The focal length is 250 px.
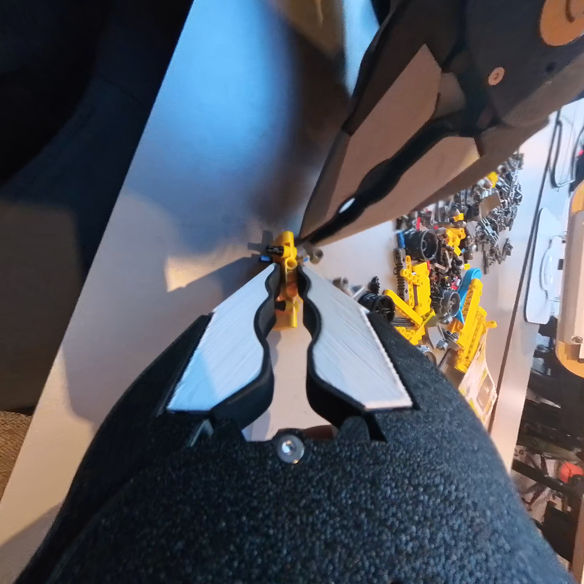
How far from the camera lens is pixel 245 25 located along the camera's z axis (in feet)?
0.495

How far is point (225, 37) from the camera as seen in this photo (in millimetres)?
145

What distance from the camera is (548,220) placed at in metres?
0.499

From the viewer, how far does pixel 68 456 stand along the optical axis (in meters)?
0.122

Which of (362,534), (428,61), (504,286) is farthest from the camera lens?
(504,286)

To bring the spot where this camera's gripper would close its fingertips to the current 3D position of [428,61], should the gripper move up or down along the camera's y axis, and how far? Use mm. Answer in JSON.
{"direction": "up", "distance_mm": 83}

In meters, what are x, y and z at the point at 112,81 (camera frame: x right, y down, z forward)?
(-0.137, -0.160, 0.186)

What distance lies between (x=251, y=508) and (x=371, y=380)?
43mm

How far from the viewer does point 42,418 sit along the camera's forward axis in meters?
0.115

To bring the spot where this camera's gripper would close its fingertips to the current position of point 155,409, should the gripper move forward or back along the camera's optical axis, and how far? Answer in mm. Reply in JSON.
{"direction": "back", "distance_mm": 90}

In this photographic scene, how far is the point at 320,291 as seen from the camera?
0.111 metres

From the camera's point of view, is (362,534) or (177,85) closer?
(362,534)

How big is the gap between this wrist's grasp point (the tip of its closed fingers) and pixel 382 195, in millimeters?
68

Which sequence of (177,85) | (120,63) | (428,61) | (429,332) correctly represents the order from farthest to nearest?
(429,332), (120,63), (177,85), (428,61)

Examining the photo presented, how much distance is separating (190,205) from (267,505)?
144mm

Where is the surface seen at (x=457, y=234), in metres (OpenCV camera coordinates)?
(0.203, -0.071, 0.301)

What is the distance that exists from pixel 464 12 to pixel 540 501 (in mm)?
4901

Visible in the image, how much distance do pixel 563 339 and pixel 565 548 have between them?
1.413 meters

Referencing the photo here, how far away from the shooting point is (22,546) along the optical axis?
0.115 m

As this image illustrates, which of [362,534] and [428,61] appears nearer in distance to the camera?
[362,534]

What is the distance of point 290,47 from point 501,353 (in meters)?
0.527

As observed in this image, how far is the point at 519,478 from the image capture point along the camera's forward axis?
8.838 ft

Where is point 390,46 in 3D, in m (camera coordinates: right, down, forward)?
(0.040, -0.099, 0.099)

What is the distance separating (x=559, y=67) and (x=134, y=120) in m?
0.262

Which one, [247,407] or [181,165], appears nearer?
[247,407]

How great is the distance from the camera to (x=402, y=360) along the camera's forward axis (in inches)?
3.04

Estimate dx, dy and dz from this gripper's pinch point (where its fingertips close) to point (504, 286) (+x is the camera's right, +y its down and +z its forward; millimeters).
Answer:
(355, 4, 257)
